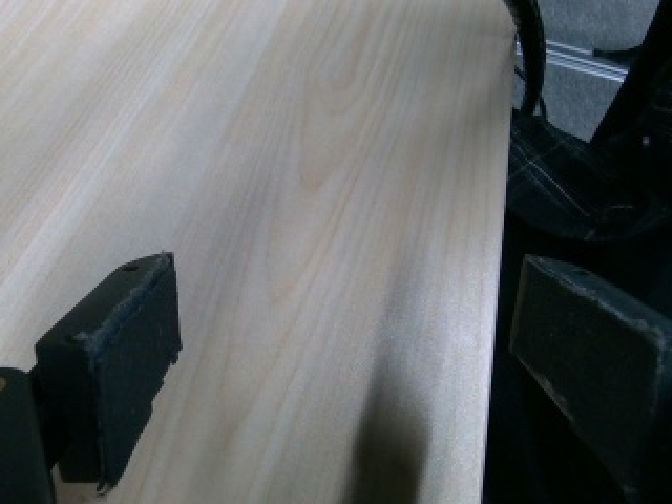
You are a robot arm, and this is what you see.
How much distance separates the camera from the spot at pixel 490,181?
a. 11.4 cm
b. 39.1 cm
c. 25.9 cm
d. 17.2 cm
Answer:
d
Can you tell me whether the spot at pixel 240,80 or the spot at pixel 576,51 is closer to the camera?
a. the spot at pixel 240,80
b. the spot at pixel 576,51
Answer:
a
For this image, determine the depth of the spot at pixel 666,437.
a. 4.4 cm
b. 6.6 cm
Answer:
b
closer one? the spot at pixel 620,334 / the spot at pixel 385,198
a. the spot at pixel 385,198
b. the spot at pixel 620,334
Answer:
b
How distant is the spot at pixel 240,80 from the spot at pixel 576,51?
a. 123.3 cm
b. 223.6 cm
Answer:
a
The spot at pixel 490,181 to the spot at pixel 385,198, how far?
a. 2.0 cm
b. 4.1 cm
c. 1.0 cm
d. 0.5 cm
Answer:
b
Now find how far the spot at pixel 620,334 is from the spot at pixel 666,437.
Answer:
1.5 cm.
